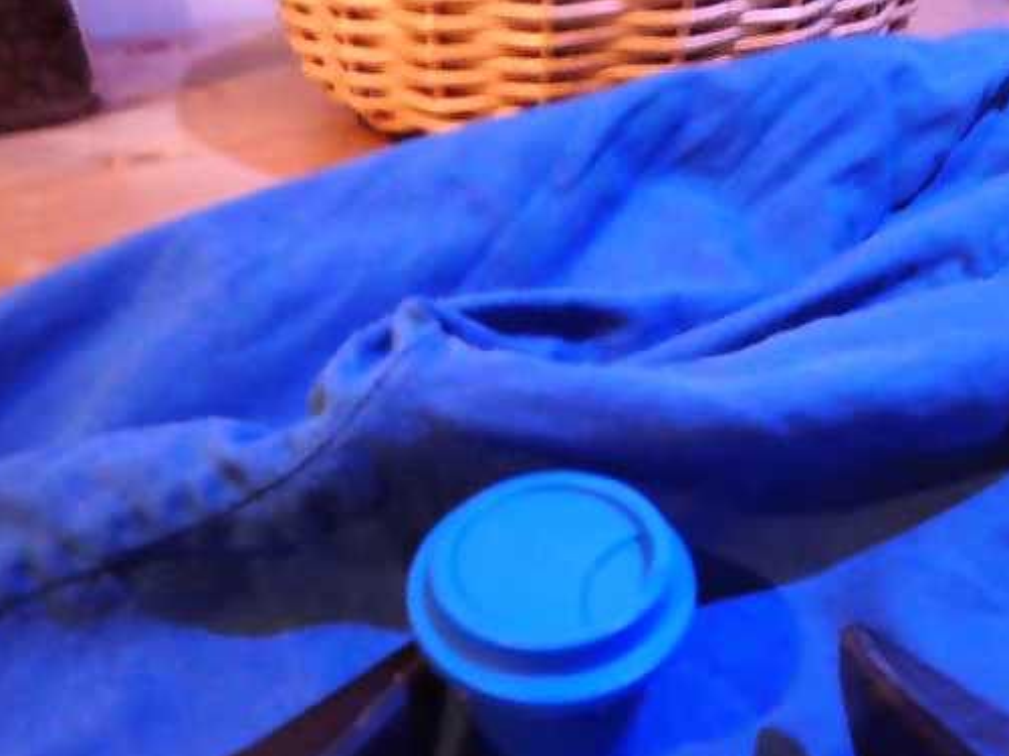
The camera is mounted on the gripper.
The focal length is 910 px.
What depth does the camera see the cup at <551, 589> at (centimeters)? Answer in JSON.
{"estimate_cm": 11.0}
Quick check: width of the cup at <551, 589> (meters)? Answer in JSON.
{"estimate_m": 0.033}
